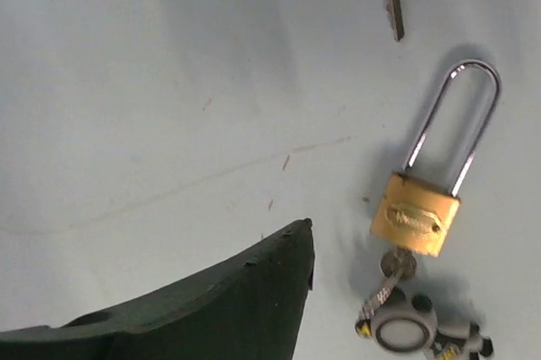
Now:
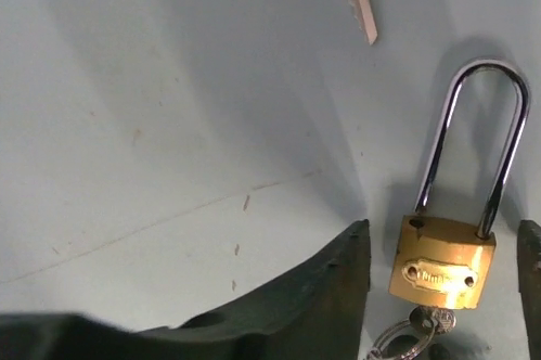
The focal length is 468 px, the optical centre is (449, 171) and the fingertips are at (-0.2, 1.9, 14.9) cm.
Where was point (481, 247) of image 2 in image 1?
[448, 201]
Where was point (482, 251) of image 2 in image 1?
[449, 204]
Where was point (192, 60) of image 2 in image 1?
[264, 46]
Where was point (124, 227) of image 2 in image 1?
[179, 180]
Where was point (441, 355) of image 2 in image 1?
[423, 302]
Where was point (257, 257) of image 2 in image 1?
[286, 211]
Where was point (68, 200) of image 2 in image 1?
[137, 155]
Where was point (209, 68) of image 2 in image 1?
[276, 53]
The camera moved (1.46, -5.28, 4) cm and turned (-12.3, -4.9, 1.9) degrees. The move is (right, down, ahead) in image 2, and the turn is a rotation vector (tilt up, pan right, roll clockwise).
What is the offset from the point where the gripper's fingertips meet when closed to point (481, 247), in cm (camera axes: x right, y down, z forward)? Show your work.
In image 1: (448, 201)
Lens distortion: small
Without the rotation = (448, 201) rotated by (12.3, 4.9, -1.9) degrees = (488, 99)
Disparity in y = 99 - 247 = -148 px
Pixels from centre = 99 - 171 = -72 px
Depth = (focal length * move down - pixels from centre * move ahead) / disparity = (468 * (-5.28) - (-72) * 4) / (-148) = (-2471.04 - (-288)) / (-148) = -2183.04 / (-148) = 14.8 cm
Right of the camera = (x - centre x) * depth / focal length = (481 - 449) * 14.8 / 468 = 1.0 cm
Down from the camera = (y - centre y) * depth / focal length = (247 - 171) * 14.8 / 468 = 2.4 cm
From the fingertips = (right, down, depth) - fingertips = (1.0, 2.4, 14.8) - (-0.2, 1.9, 14.9) = (1.2, 0.5, -0.1) cm
Between the fingers? yes
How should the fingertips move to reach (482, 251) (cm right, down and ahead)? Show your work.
In image 1: (449, 204)
Lens distortion: small
Without the rotation = (449, 204) rotated by (12.3, 4.9, -1.9) degrees = (489, 102)
Disparity in y = 102 - 251 = -149 px
Pixels from centre = 102 - 171 = -69 px
Depth = (focal length * move down - pixels from centre * move ahead) / disparity = (468 * (-5.28) - (-69) * 4) / (-149) = (-2471.04 - (-276)) / (-149) = -2195.04 / (-149) = 14.7 cm
Right of the camera = (x - centre x) * depth / focal length = (482 - 449) * 14.7 / 468 = 1.0 cm
Down from the camera = (y - centre y) * depth / focal length = (251 - 171) * 14.7 / 468 = 2.5 cm
From the fingertips = (right, down, depth) - fingertips = (1.0, 2.5, 14.7) - (-0.2, 1.9, 14.9) = (1.2, 0.6, -0.2) cm
Between the fingers? yes
